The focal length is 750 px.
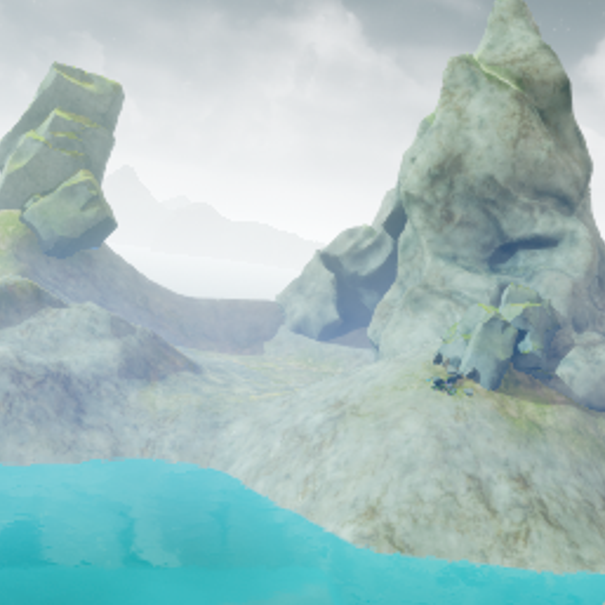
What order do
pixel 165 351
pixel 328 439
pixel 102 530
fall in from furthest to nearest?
1. pixel 165 351
2. pixel 328 439
3. pixel 102 530

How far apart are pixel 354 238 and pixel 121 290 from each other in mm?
22195

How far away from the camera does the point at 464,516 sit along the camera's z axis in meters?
34.2

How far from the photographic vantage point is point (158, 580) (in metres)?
32.1

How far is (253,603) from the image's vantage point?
103 feet

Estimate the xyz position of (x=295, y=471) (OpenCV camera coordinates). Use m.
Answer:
(-0.31, 8.99, 38.55)

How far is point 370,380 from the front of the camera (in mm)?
43020

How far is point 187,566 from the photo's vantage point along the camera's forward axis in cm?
3466

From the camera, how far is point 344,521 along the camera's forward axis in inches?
1364

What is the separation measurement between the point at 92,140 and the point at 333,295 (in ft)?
85.0

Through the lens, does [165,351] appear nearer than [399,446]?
No

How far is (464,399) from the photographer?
39821 mm

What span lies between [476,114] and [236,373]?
25831mm

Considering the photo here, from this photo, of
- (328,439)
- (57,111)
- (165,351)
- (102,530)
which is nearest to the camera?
(102,530)

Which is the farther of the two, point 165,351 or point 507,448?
point 165,351

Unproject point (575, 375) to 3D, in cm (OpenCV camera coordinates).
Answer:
(1609, 447, 4310)

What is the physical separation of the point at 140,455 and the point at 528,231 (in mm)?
29346

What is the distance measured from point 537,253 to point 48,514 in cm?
3481

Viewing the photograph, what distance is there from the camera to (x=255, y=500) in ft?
126

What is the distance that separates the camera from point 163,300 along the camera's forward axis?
71234 millimetres

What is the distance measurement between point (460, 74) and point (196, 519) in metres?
35.1

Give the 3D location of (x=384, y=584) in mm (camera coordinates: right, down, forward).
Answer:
(3561, 12250, 31167)
